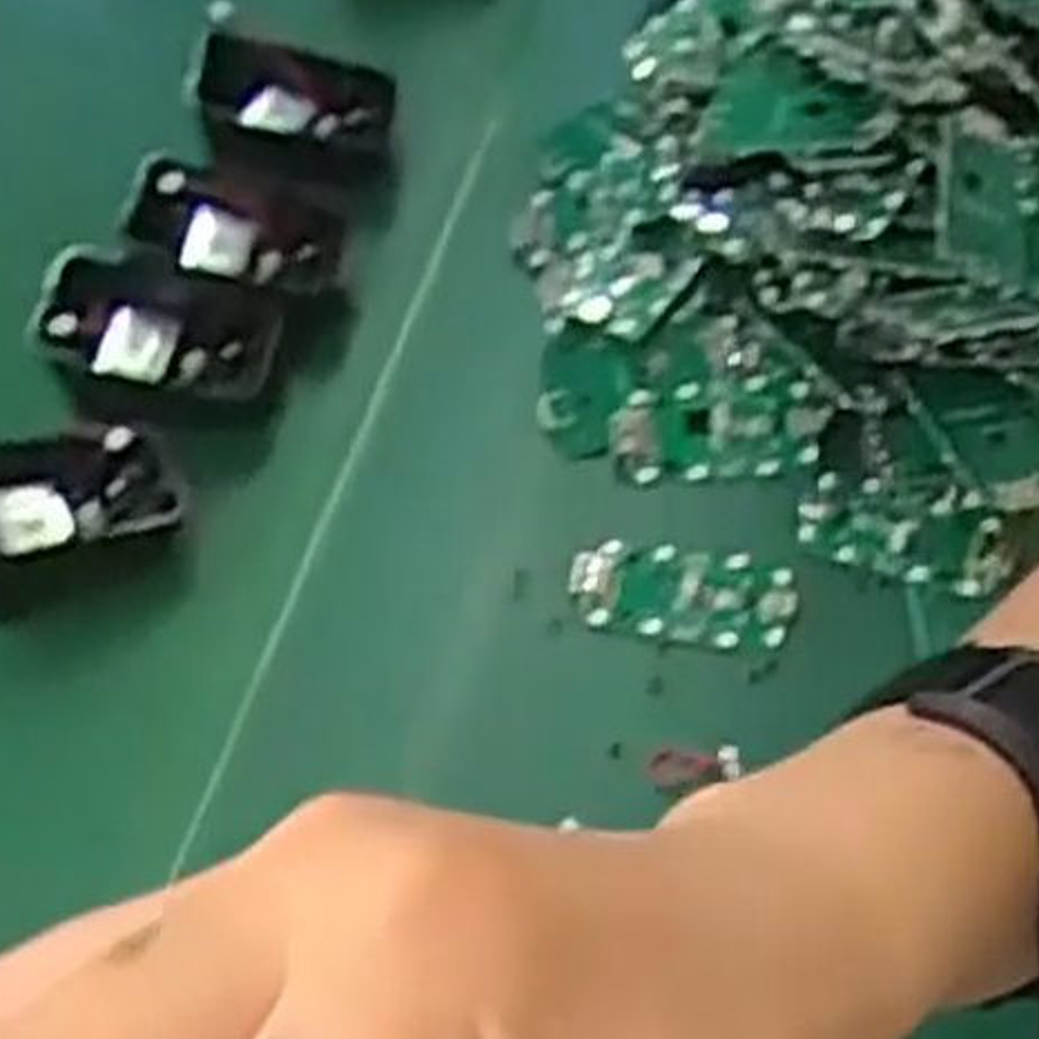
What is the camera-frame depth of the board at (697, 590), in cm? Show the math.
Opposite edges: (566, 584), (798, 609)
Physical size parallel to the image plane ≈ 6.8 cm
Size in pixels = √((798 − 566)² + (609 − 584)²) = 233 px
Focal length ≈ 1750 px
Depth = focal length × physical size / size in pixels = 1750 × 6.8 / 233 = 51.1 cm
